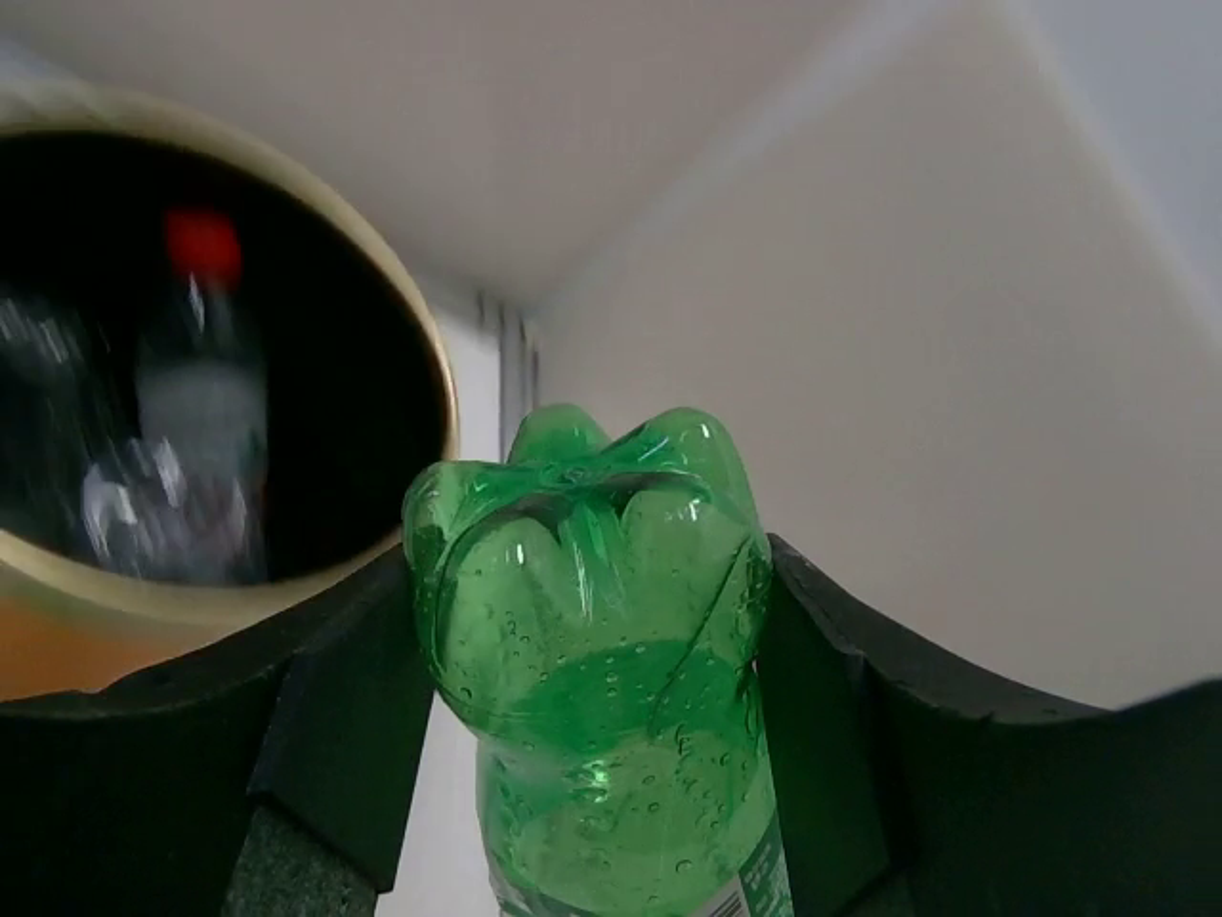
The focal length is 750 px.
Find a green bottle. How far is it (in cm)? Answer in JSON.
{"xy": [592, 572], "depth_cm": 10.1}
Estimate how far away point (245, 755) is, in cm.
7.0
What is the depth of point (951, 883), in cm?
6.1
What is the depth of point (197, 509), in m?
0.29
